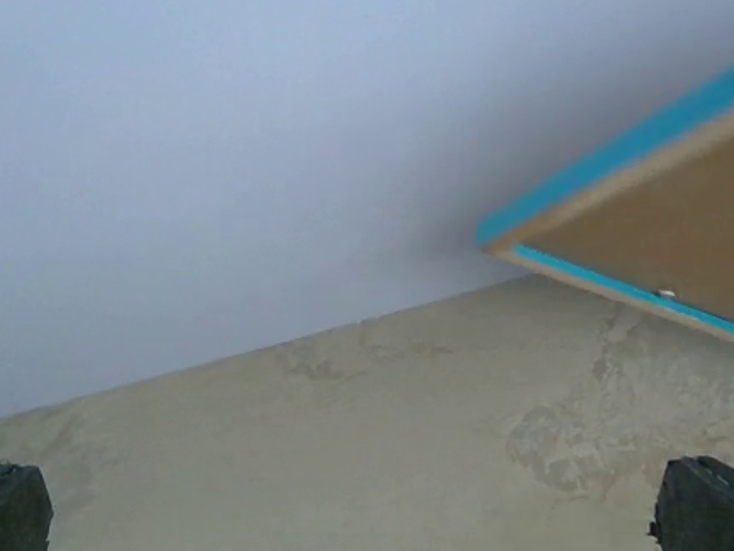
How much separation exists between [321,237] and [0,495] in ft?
1.560

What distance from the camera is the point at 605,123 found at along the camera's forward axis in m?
0.548

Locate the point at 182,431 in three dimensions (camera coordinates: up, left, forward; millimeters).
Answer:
(-132, 157, 562)

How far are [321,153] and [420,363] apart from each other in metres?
0.205

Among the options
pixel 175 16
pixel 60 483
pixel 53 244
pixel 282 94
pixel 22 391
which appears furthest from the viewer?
pixel 22 391

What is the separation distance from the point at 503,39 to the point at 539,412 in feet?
0.931

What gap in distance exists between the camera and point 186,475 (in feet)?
1.733

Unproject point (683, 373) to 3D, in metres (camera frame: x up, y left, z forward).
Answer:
(-0.078, -0.253, 0.539)

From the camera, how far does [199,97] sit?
0.445m

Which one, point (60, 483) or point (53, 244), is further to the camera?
point (60, 483)

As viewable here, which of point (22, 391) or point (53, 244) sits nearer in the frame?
point (53, 244)

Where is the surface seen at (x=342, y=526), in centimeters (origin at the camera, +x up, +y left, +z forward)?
(-18.0, 1.8, 47.9)

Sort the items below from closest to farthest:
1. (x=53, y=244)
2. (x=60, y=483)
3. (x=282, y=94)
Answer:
(x=282, y=94) → (x=53, y=244) → (x=60, y=483)

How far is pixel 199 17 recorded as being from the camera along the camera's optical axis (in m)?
0.409

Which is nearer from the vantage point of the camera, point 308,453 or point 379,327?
point 308,453

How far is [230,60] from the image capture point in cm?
43.3

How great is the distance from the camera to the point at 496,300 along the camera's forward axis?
2.058 ft

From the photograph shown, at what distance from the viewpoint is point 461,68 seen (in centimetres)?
48.0

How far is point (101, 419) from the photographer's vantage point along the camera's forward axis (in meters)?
0.583

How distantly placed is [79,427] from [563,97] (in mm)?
494

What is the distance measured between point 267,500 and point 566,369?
0.864 ft

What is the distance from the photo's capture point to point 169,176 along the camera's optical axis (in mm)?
480

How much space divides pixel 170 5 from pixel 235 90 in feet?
0.229
